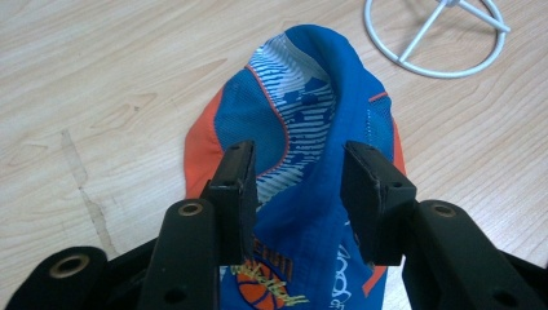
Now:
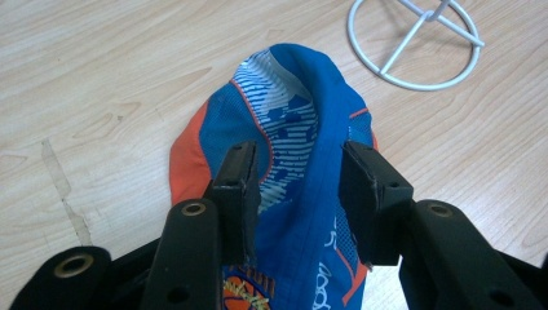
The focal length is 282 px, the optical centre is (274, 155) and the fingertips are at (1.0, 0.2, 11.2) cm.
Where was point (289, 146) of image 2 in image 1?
[306, 130]
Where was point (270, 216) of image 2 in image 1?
[286, 198]
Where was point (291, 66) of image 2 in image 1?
[307, 47]
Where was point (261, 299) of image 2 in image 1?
[278, 282]
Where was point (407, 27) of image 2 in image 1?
[427, 15]
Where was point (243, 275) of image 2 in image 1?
[259, 257]
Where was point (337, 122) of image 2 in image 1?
[356, 104]
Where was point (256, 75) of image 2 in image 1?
[271, 61]
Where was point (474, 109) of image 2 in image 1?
[501, 96]
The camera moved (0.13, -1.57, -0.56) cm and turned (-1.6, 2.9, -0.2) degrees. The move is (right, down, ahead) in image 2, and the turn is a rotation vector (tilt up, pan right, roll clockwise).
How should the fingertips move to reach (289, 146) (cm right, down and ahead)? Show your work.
In image 1: (306, 130)
Lens distortion: small
Corrected for the turn = (306, 130) rotated by (1.6, -2.9, 0.2) degrees = (292, 122)
Shift in y = 122 - 146 = -24 px
Pixels from centre = 122 - 155 = -33 px
Depth = (focal length · move down - pixels from centre · move ahead) / shift = (282 · (-1.57) - (-33) · (-0.56)) / (-24) = (-442.74 - 18.48) / (-24) = -461.22 / (-24) = 19.2 cm
Right of the camera = (x - centre x) · depth / focal length = (289 - 274) · 19.2 / 282 = 1.0 cm
Down from the camera = (y - centre y) · depth / focal length = (146 - 155) · 19.2 / 282 = -0.6 cm
Offset = (right, down, depth) - fingertips = (1.0, -0.6, 19.2) - (1.0, 0.2, 11.2) = (0.0, -0.8, 8.0) cm
Between the fingers? no
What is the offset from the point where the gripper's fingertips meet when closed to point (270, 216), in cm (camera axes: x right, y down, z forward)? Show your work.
In image 1: (286, 198)
Lens distortion: small
Corrected for the turn = (286, 198) rotated by (1.6, -2.9, 0.2) degrees = (272, 190)
Shift in y = 190 - 216 = -26 px
Pixels from centre = 190 - 155 = 35 px
Depth = (focal length · move down - pixels from centre · move ahead) / shift = (282 · (-1.57) - 35 · (-0.56)) / (-26) = (-442.74 - (-19.6)) / (-26) = -423.14 / (-26) = 16.3 cm
Right of the camera = (x - centre x) · depth / focal length = (270 - 274) · 16.3 / 282 = -0.2 cm
Down from the camera = (y - centre y) · depth / focal length = (216 - 155) · 16.3 / 282 = 3.5 cm
Offset = (right, down, depth) - fingertips = (-0.2, 3.5, 16.3) - (1.0, 0.2, 11.2) = (-1.2, 3.3, 5.1) cm
Between the fingers? no
